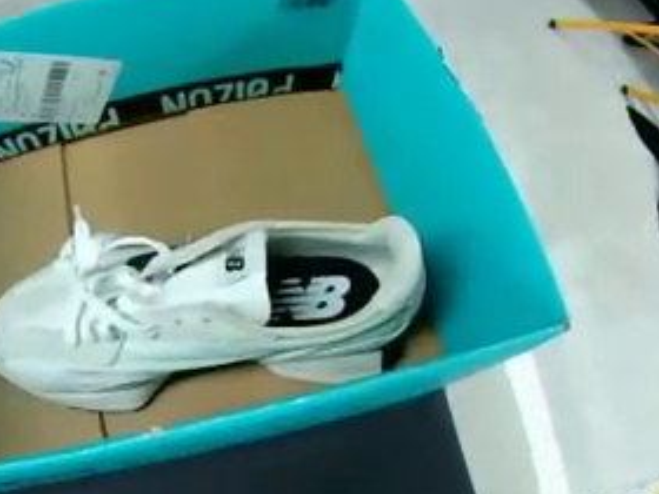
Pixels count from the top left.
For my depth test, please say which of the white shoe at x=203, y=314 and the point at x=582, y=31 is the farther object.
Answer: It's the point at x=582, y=31.
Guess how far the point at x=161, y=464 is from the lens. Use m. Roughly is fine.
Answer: Roughly 0.30 m.
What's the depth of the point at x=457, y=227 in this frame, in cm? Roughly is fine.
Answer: Maybe 31 cm.
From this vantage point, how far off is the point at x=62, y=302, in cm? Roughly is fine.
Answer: Estimated at 26 cm.
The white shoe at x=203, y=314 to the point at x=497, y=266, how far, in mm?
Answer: About 166 mm.
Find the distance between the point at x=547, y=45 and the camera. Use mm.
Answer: The camera is 1792 mm from the point at x=547, y=45.
